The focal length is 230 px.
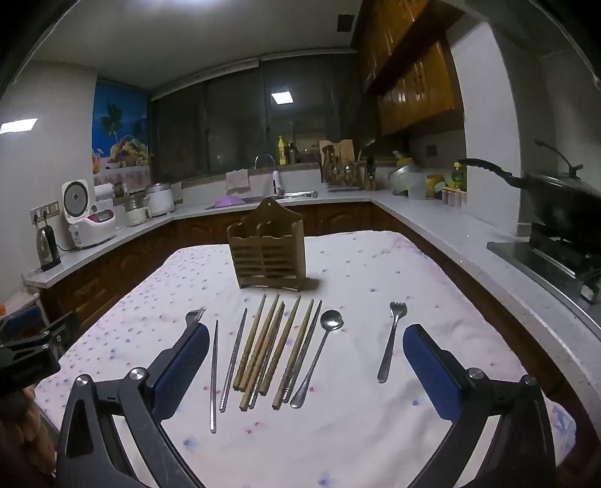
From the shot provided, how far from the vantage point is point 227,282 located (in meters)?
0.522

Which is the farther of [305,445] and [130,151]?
[130,151]

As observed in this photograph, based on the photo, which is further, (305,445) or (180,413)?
(180,413)

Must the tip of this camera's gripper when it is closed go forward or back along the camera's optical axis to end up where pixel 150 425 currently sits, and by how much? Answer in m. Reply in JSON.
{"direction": "back", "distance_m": 0.090}

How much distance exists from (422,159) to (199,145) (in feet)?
6.880

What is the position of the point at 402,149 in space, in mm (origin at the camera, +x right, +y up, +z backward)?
(898, 1004, -1844)

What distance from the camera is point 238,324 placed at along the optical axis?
370mm

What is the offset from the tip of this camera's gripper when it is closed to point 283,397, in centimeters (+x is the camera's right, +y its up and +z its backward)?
(-2.6, -12.4, -10.0)

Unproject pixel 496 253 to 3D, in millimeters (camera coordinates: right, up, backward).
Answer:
(442, 10, -399)

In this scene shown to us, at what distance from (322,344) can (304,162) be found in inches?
75.19

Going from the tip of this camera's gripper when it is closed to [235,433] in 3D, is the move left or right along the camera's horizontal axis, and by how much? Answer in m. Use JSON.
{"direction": "left", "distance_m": 0.074}

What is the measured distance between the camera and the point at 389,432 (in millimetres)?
170

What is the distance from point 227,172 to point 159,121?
3.686 feet

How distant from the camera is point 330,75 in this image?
168.3 centimetres

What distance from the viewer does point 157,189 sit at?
5.262 ft

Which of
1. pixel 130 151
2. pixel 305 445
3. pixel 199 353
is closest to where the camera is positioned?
pixel 199 353

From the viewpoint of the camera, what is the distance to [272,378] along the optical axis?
25.9 cm

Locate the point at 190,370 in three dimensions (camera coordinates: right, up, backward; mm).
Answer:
(-49, -48, -81)

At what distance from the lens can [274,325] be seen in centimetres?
36.2

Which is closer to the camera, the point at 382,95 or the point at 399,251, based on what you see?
the point at 399,251

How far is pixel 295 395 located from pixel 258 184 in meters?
1.916

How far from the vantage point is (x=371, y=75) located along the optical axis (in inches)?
51.36

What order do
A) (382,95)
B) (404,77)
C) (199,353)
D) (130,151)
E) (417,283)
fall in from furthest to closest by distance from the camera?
(130,151)
(382,95)
(404,77)
(417,283)
(199,353)

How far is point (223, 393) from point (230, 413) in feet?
0.106

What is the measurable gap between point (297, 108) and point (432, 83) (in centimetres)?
139.5

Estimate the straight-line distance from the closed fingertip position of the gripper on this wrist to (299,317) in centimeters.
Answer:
26.0

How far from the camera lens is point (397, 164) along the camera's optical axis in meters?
1.618
